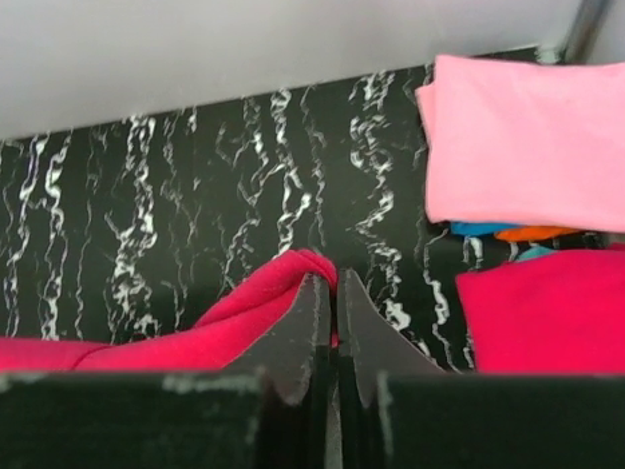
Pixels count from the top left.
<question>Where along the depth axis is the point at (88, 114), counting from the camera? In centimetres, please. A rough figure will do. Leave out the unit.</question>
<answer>78</answer>
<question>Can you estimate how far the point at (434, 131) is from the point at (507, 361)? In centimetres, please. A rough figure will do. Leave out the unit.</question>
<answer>28</answer>
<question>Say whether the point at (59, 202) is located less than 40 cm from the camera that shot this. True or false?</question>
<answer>false</answer>
